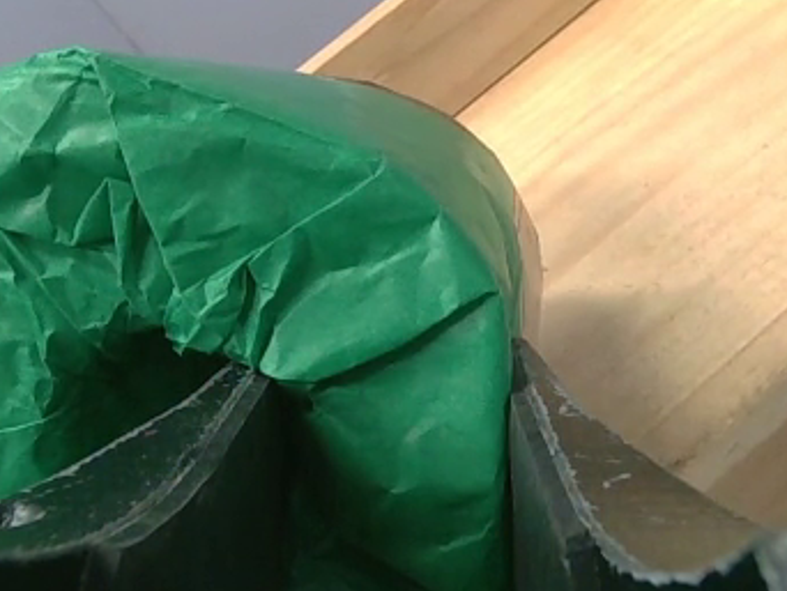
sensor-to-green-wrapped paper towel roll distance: 11.8 cm
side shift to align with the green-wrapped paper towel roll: 4.0 cm left
